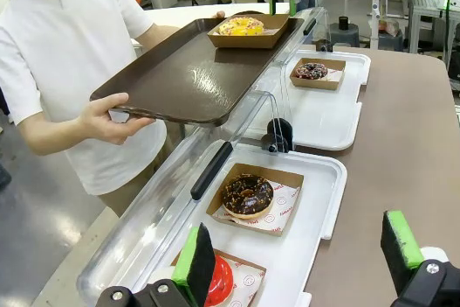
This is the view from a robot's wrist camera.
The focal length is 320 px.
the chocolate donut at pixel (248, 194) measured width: 3.6 inches.
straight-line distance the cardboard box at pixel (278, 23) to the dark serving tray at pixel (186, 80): 8.9 inches.
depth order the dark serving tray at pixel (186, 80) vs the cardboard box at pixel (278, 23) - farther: The cardboard box.
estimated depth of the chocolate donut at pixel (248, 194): 21.9 inches.
